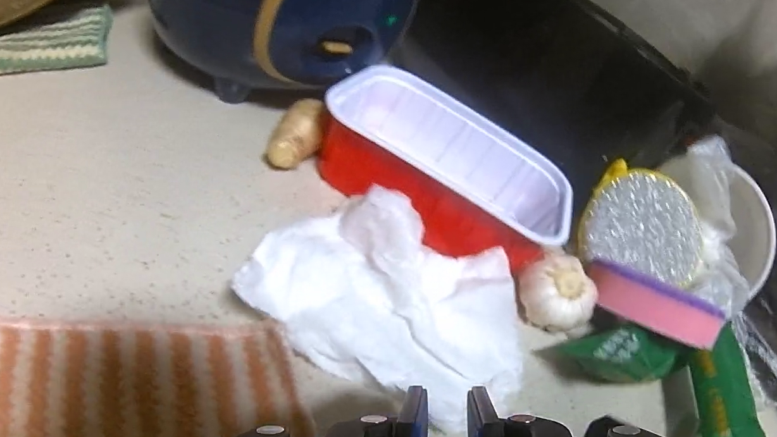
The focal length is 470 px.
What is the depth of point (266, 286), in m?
0.223
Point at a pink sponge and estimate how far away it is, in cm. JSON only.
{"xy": [658, 308], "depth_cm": 30.1}
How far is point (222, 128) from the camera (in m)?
0.288
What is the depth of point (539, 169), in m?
0.352
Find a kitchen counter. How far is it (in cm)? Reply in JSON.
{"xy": [94, 195], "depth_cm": 20.4}
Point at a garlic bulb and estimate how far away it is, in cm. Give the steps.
Pixel: (560, 293)
Edges: (543, 330), (567, 254)
Apparent size = √((567 − 543)² + (330 − 254)²) = 80 px
True size ≈ 5.3 cm
Distance from the camera = focal length × true size / apparent size = 470 × 5.3 / 80 = 31.1 cm
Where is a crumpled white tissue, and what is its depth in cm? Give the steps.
Pixel: (392, 308)
Edges: (271, 231), (523, 372)
Apparent size = √((523 − 271)² + (372 − 231)²) = 289 px
True size ≈ 16.4 cm
Distance from the camera = focal length × true size / apparent size = 470 × 16.4 / 289 = 26.7 cm
